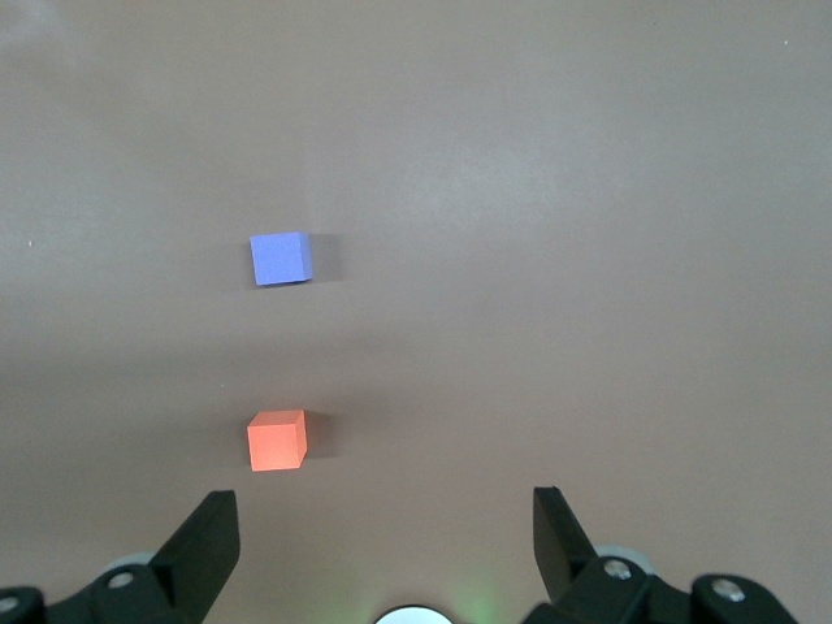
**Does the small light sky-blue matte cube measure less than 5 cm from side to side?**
no

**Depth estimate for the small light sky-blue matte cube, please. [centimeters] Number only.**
61.6

